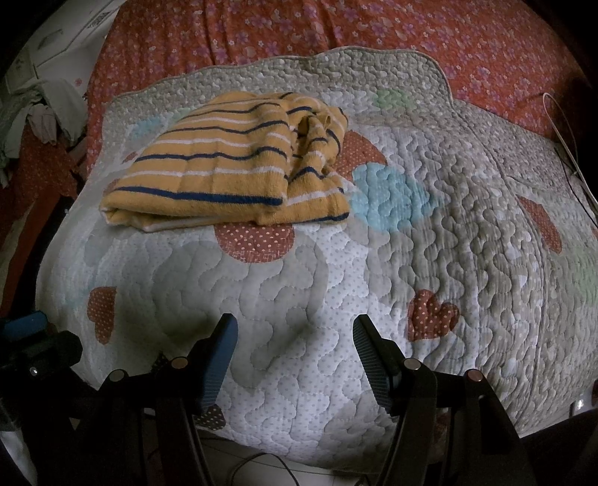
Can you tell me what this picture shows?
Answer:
A robot's two dark gripper fingers reach toward a bed with a pale patterned quilt, a red floral cover and a folded striped cloth.
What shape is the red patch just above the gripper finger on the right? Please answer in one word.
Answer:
Heart
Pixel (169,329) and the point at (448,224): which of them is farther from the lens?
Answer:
The point at (448,224).
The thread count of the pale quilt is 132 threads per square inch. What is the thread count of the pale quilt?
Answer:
132 threads per square inch
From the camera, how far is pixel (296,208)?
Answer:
0.158 meters.
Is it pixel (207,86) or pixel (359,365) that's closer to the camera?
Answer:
Pixel (359,365).
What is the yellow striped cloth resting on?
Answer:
It is resting on a pale quilt with heart patterns.
